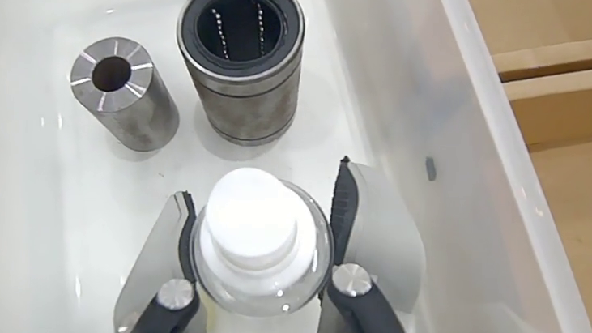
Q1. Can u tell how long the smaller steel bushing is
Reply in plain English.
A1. From one end to the other, the smaller steel bushing is roughly 59 millimeters.

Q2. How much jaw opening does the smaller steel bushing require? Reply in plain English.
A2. The span of the smaller steel bushing from edge to edge is 35 millimeters.

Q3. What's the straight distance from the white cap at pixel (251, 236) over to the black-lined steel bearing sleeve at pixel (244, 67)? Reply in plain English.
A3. The actual distance between the white cap and the black-lined steel bearing sleeve is close to 83 millimeters.

